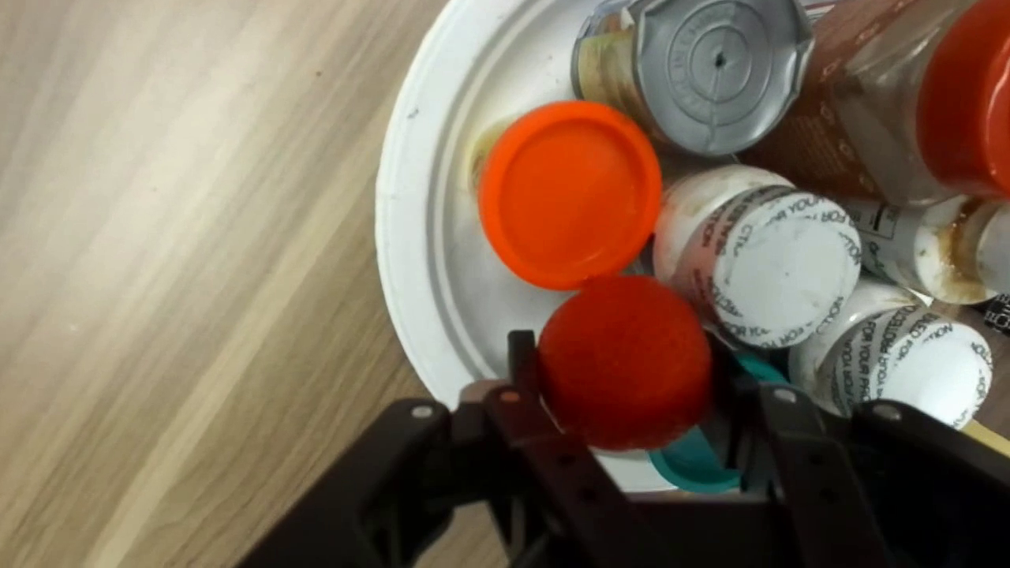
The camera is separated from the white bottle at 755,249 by 13.7 cm.
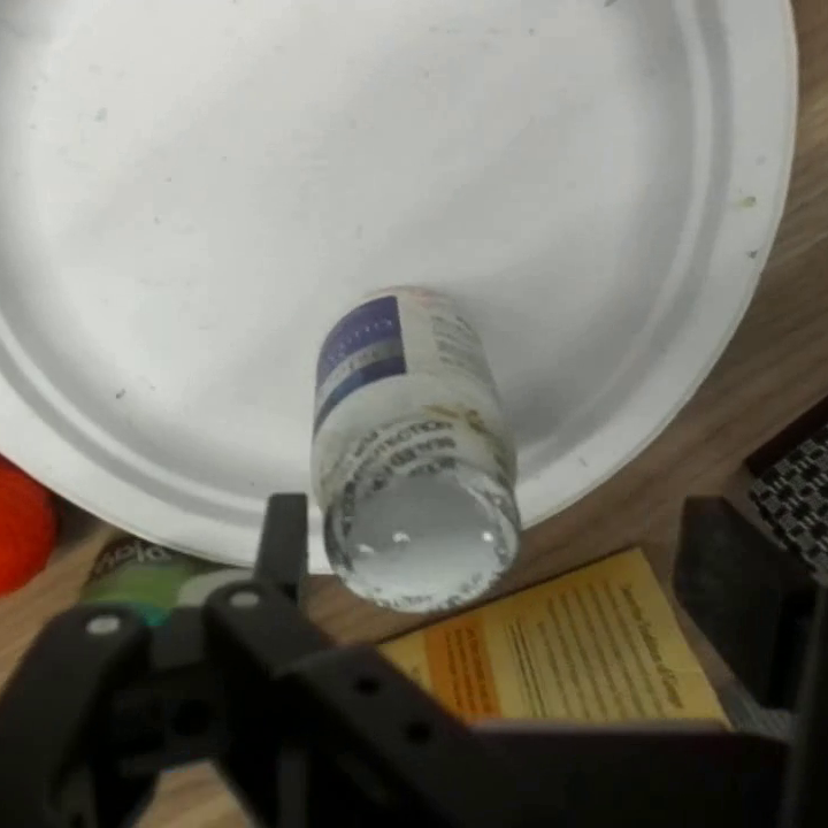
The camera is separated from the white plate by 21.2 cm.
